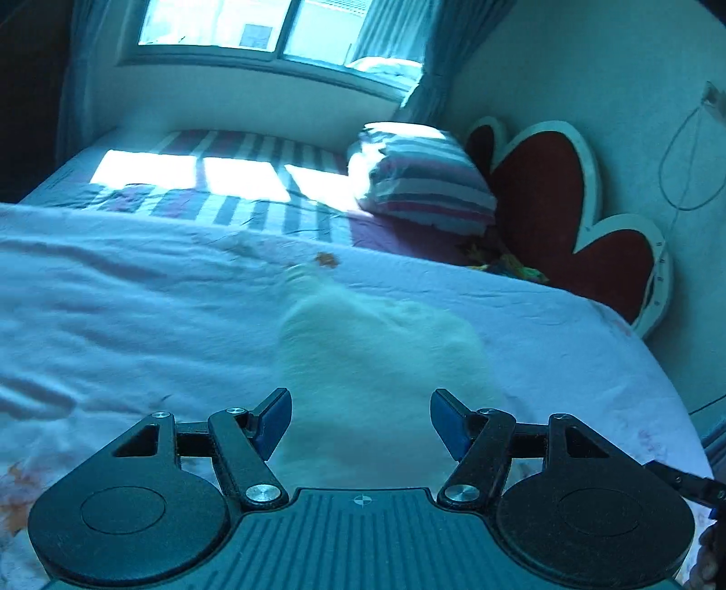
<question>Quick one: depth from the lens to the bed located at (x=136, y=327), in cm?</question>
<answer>24.5 cm</answer>
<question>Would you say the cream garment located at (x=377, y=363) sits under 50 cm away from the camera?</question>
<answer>yes</answer>
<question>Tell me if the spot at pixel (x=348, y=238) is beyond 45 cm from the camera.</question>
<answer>yes</answer>
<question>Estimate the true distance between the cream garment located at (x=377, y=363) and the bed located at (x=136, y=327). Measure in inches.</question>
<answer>8.1 in</answer>
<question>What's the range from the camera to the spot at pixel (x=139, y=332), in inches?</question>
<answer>9.6 in</answer>
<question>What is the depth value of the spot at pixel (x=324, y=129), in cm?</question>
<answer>163.6 cm</answer>
